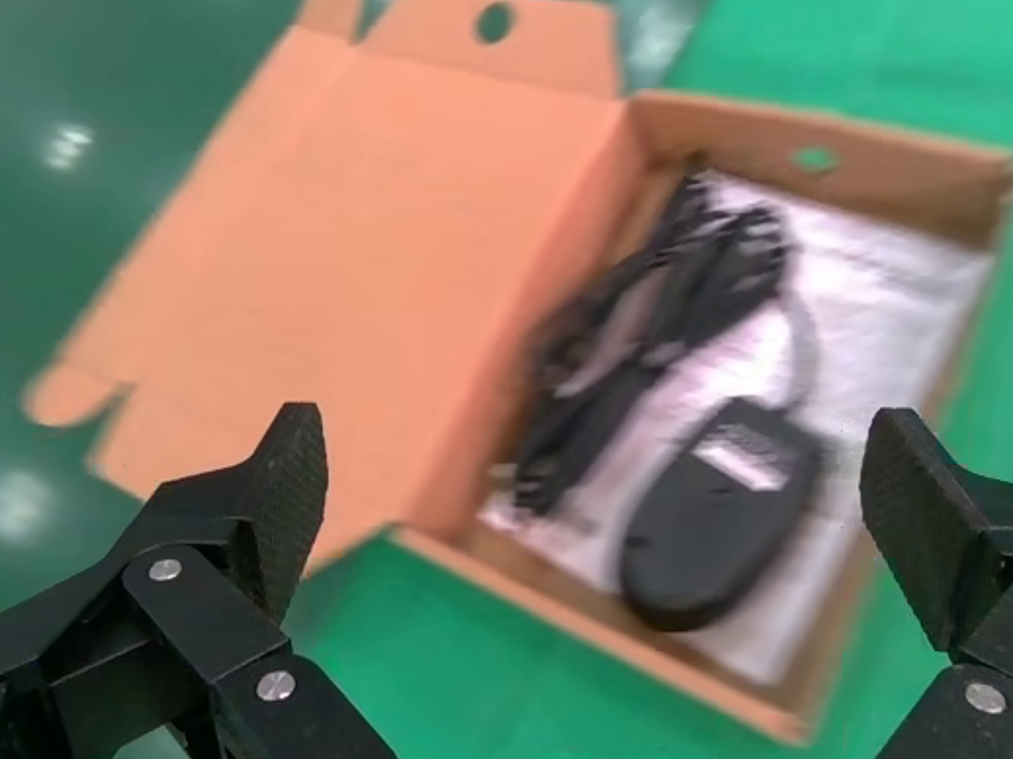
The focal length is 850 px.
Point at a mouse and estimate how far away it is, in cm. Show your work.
Location: (714, 523)
Edges: (638, 616), (792, 424)
Size in the image = sqrt((792 - 638)**2 + (616 - 424)**2) = 246 px
Real size ~ 10.1 cm
Distance from the camera = focal length * real size / size in the image = 850 * 10.1 / 246 = 34.9 cm
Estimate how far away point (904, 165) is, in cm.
35.8
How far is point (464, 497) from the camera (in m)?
0.39
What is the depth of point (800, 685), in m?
0.32
